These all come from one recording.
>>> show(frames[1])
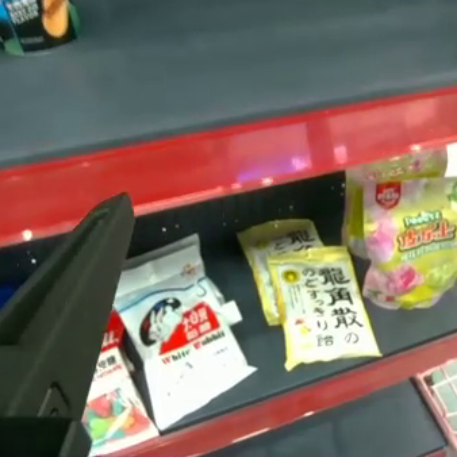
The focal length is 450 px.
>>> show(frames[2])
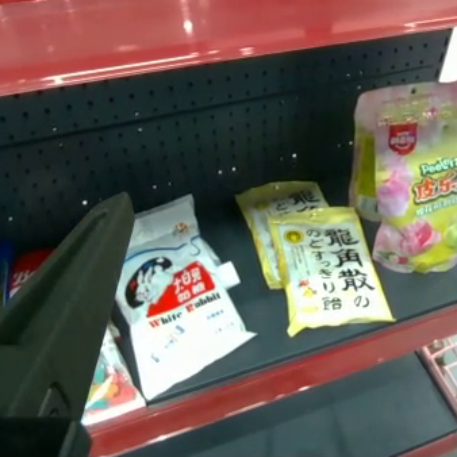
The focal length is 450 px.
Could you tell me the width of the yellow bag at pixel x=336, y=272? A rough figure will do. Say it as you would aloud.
twelve centimetres
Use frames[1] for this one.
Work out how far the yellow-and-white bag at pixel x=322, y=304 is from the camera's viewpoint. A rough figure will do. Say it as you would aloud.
sixty-four centimetres
